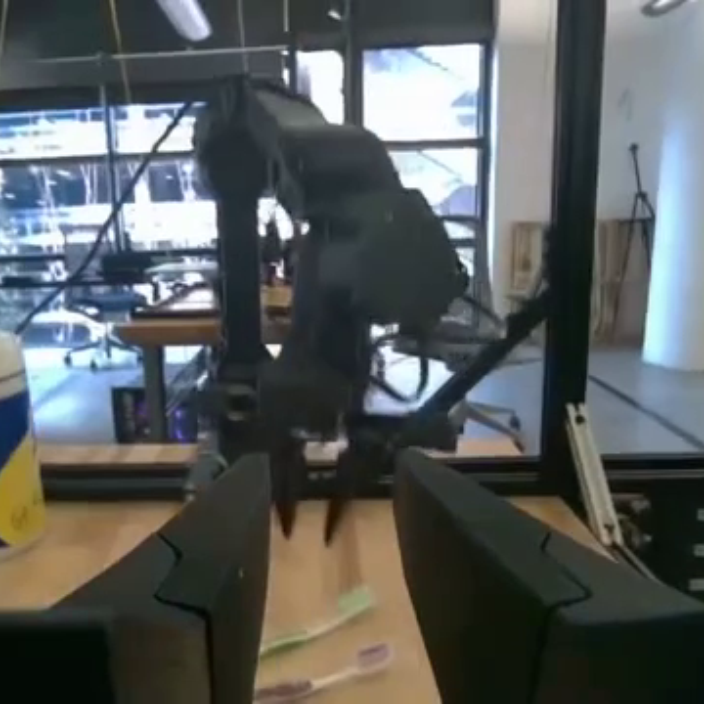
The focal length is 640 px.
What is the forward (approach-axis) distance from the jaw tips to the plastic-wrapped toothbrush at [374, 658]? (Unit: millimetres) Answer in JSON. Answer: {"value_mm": 262}
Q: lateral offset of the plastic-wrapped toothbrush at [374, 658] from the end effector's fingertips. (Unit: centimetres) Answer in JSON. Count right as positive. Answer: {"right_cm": 5.8}
